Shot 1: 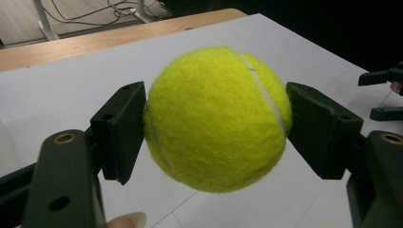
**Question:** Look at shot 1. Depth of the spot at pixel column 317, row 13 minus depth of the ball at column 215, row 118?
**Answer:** 89.1 cm

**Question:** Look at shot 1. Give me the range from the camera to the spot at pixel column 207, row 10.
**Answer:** 165.6 cm

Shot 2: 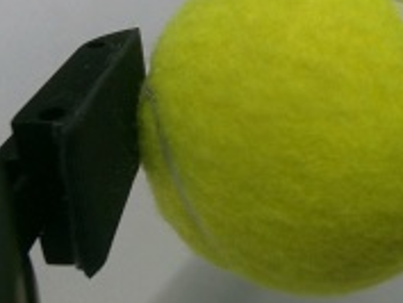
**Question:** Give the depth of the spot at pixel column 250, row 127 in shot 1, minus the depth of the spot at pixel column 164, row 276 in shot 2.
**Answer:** -8.5 cm

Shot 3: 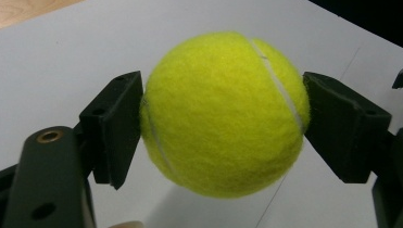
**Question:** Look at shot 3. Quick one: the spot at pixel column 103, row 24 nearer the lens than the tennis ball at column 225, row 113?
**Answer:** Nope

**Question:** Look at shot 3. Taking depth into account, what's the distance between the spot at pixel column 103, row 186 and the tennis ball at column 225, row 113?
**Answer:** 12.7 cm

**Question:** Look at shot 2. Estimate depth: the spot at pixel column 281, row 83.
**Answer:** 7.7 cm

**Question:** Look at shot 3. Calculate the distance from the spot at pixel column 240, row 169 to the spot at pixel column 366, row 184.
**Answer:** 18.4 cm

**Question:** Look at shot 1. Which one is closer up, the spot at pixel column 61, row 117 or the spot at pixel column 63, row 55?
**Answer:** The spot at pixel column 61, row 117

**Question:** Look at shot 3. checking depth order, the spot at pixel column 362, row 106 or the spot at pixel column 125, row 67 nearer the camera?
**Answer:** The spot at pixel column 362, row 106

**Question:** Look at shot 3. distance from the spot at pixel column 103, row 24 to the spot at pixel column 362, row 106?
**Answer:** 26.9 cm

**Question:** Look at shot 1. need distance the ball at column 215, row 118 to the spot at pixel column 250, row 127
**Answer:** 1.4 cm

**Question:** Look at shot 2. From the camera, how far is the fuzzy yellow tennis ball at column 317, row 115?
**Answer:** 7.5 cm

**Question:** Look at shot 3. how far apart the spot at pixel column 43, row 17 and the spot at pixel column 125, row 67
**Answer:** 11.9 cm

